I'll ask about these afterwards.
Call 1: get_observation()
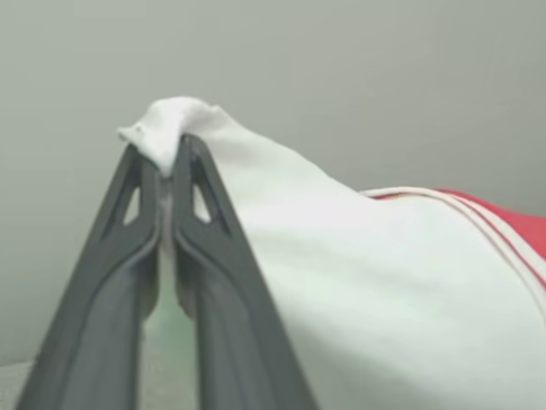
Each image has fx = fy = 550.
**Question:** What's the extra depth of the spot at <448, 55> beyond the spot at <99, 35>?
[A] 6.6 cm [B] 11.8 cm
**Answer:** [B] 11.8 cm

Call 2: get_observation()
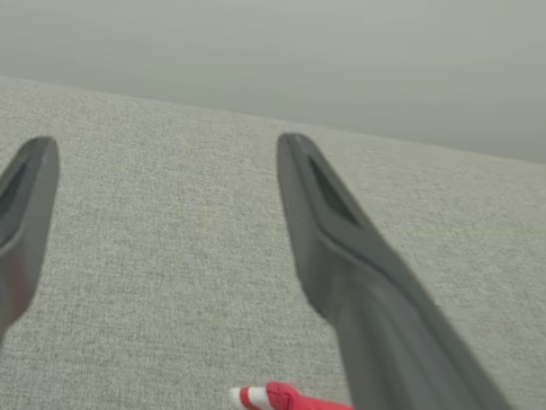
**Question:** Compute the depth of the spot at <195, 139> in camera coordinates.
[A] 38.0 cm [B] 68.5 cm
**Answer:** [A] 38.0 cm

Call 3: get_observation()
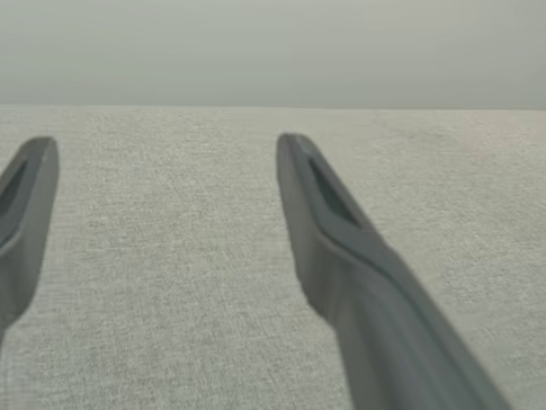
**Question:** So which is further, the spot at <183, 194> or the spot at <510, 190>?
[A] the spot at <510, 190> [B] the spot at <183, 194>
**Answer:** [A] the spot at <510, 190>

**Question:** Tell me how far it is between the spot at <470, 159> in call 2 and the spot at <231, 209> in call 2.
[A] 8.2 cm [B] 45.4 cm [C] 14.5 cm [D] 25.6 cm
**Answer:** [D] 25.6 cm

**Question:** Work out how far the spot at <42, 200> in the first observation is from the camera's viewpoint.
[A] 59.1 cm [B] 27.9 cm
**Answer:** [A] 59.1 cm

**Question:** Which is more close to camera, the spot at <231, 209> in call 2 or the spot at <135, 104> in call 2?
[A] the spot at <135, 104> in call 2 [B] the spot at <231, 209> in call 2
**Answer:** [B] the spot at <231, 209> in call 2

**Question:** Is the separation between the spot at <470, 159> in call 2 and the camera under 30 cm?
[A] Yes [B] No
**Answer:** [B] No

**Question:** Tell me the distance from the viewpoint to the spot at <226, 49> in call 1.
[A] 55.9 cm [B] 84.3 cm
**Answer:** [A] 55.9 cm

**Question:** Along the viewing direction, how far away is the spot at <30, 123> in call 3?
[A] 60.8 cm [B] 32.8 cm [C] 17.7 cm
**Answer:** [B] 32.8 cm

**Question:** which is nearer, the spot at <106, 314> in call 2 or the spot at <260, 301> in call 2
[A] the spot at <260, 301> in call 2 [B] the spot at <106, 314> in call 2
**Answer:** [B] the spot at <106, 314> in call 2

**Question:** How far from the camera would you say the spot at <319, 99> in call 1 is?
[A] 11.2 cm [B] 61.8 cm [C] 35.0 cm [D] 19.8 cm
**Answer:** [B] 61.8 cm

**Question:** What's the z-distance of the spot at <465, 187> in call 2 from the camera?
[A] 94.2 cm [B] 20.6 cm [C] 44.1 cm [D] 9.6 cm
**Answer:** [C] 44.1 cm

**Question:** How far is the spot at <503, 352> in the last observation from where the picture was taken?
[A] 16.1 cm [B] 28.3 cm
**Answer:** [B] 28.3 cm

